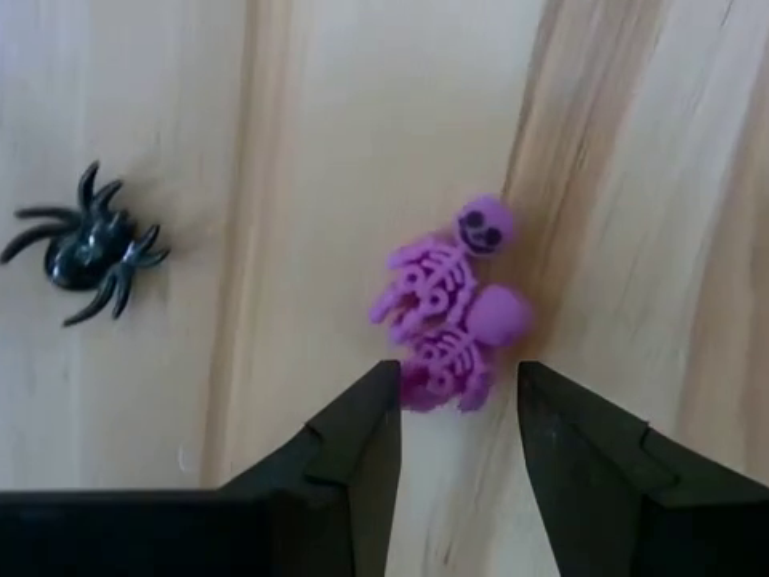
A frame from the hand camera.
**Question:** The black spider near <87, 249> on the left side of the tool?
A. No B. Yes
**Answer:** B. Yes

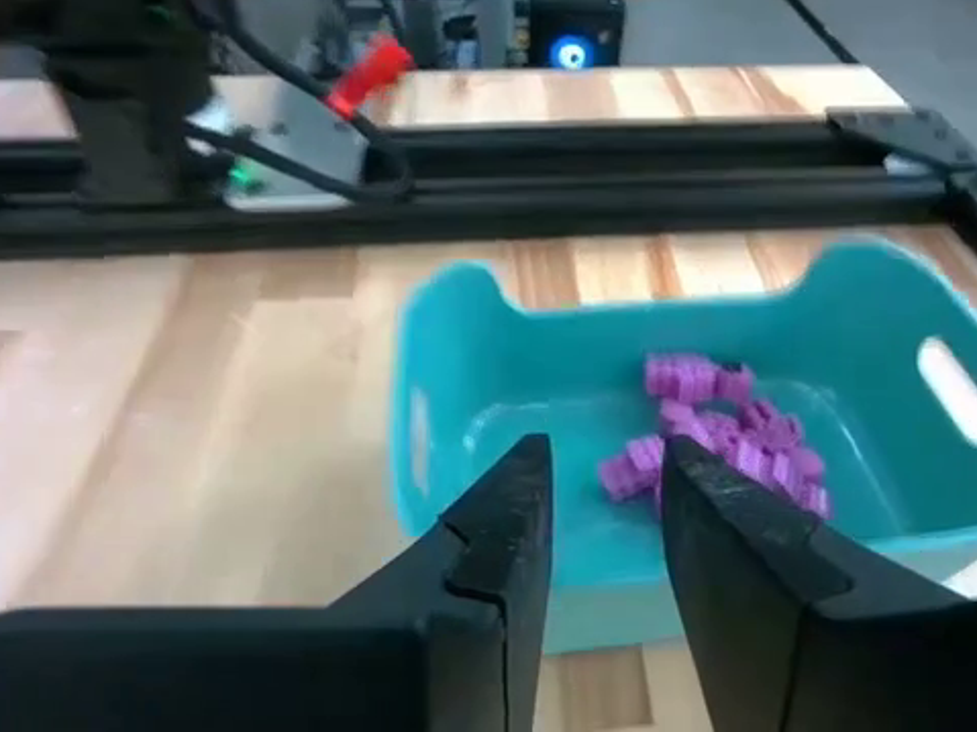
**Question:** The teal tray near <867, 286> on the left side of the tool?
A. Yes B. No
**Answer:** B. No

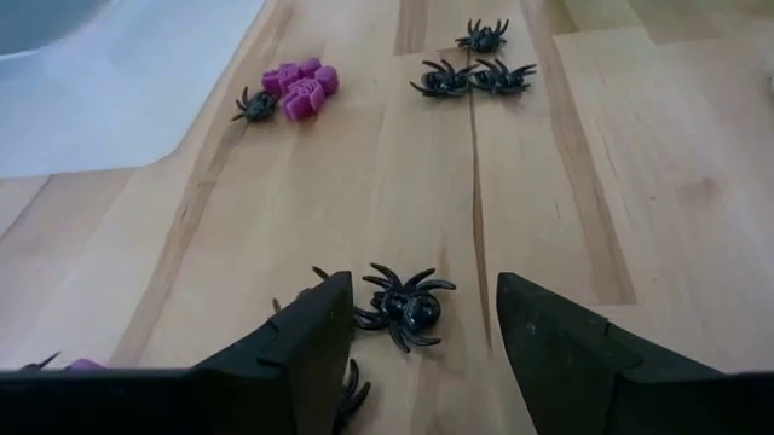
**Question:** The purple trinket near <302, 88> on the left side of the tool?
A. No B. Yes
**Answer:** B. Yes

